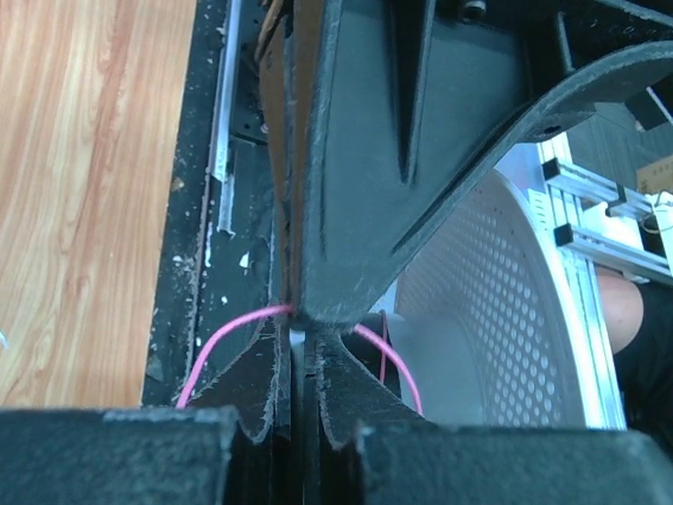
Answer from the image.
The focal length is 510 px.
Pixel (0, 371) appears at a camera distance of 34 centimetres.
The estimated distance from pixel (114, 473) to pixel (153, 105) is 49 centimetres.
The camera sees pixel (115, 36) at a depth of 47 centimetres.
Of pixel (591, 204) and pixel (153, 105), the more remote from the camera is pixel (591, 204).
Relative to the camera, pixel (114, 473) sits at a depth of 3 centimetres.
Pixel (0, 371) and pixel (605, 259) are 77 centimetres apart.
